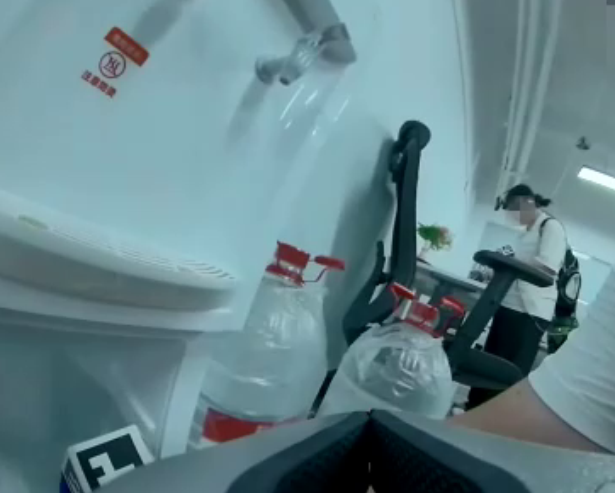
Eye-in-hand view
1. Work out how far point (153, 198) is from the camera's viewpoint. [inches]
The camera is 7.9 inches from point (153, 198).
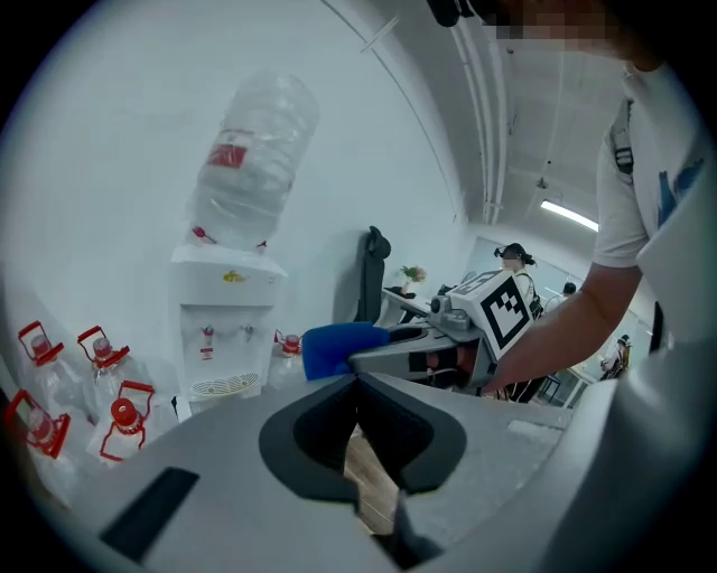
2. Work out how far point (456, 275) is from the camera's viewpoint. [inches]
The camera is 130.9 inches from point (456, 275).
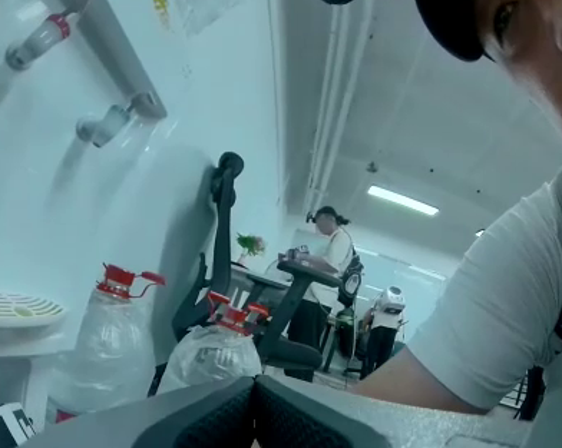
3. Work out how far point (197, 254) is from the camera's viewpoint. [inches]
The camera is 41.9 inches from point (197, 254).
